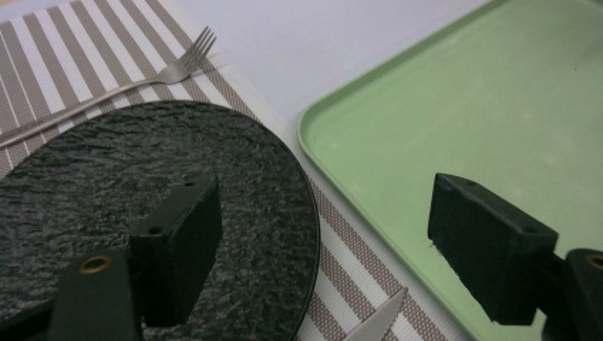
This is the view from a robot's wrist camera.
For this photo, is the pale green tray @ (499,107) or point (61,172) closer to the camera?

Point (61,172).

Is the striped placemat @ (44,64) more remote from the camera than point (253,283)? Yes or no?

Yes.

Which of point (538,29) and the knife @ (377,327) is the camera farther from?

Point (538,29).

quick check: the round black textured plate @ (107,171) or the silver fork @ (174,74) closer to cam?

The round black textured plate.

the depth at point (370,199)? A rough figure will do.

22 centimeters.

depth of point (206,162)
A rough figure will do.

22 centimeters.

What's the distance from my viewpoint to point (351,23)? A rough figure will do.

32 centimeters.

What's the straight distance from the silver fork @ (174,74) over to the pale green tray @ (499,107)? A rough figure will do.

29 centimeters.

